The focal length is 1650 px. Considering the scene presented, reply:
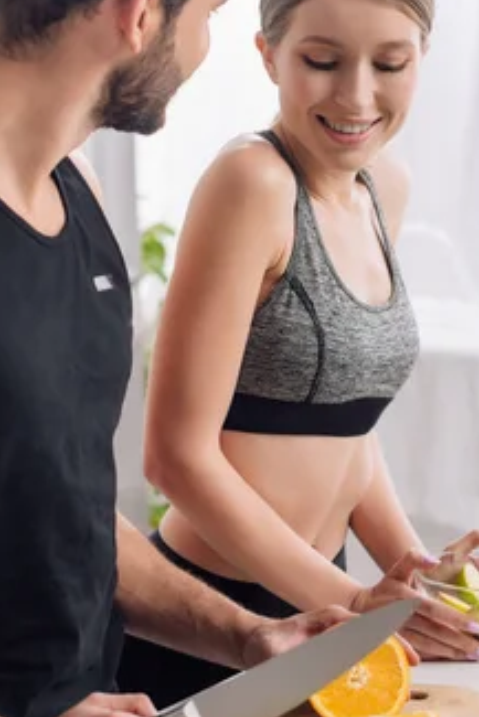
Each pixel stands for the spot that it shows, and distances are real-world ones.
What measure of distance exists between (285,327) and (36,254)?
55 centimetres

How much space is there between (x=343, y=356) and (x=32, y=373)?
0.63 m

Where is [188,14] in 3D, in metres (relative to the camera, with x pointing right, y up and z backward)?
(-0.05, 0.32, -1.52)

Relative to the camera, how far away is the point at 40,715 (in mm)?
1479

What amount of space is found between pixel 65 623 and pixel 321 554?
1.85ft

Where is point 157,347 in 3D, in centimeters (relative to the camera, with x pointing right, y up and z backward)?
(-9, 1, -191)

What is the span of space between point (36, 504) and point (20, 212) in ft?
0.85

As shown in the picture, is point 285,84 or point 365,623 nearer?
point 365,623

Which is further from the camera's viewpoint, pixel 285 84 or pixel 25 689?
pixel 285 84

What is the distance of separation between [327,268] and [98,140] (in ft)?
5.19

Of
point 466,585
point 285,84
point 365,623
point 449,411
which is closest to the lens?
point 365,623

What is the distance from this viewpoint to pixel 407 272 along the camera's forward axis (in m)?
4.09

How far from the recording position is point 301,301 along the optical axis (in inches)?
76.8

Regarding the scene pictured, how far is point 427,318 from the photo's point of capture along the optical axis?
13.4 ft

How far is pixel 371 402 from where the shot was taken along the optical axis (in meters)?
2.03

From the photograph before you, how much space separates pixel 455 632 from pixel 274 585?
0.28 m

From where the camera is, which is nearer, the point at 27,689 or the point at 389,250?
the point at 27,689

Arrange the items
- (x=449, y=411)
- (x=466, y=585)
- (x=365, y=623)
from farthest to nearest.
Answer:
(x=449, y=411), (x=466, y=585), (x=365, y=623)

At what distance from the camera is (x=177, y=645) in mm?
1672

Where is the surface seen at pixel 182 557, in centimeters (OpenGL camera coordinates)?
(-7, -24, -201)

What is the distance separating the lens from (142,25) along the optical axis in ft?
4.89

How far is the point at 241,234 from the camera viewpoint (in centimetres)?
188

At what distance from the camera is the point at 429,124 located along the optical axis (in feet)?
13.2
